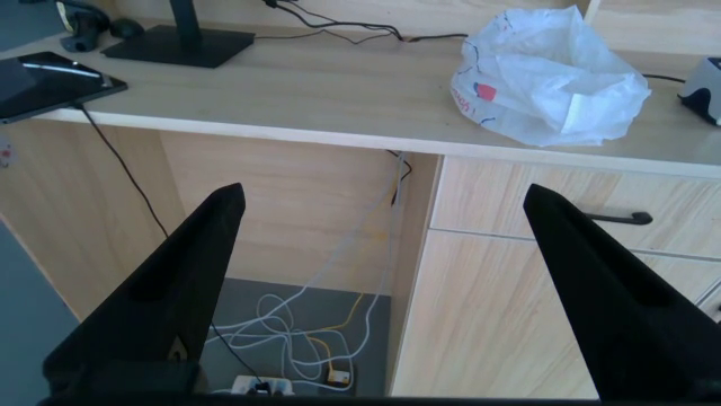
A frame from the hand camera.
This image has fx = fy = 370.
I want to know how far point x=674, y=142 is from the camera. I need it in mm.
About 487 mm
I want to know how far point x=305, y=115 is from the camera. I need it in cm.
About 50.4 cm
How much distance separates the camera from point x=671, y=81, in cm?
About 66.7 cm
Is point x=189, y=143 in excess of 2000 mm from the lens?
No
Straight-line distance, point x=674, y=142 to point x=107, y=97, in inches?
About 30.8 in
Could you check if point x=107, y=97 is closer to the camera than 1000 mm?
Yes
